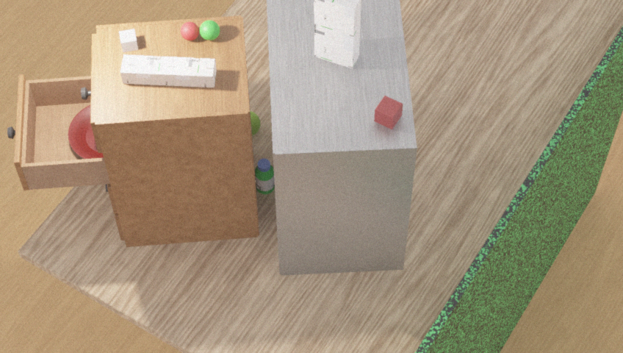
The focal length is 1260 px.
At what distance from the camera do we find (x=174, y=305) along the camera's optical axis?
2.902 metres

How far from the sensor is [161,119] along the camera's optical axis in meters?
2.580

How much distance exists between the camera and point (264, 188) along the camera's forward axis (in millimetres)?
3046

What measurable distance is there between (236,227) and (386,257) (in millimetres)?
357

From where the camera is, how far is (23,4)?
462.8 cm

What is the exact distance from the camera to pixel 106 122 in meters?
2.577

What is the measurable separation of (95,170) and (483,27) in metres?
1.178

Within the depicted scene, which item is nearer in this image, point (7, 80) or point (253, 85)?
point (253, 85)

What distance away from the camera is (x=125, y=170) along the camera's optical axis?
8.934 ft

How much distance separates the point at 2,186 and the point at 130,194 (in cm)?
152.3

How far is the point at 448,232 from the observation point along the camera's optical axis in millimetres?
3005

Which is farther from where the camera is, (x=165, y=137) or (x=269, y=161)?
(x=269, y=161)

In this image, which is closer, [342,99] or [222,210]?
[342,99]

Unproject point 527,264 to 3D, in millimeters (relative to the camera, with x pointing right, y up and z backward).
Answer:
(594, -241, -3463)

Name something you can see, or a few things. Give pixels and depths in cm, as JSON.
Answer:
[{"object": "box", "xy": [168, 70], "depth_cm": 260.1}, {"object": "block", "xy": [128, 40], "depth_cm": 265.3}]

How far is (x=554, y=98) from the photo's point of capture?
3.224 m

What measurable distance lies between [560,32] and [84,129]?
130.1 centimetres

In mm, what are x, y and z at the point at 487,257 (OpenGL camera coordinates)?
(388, -177, -2777)
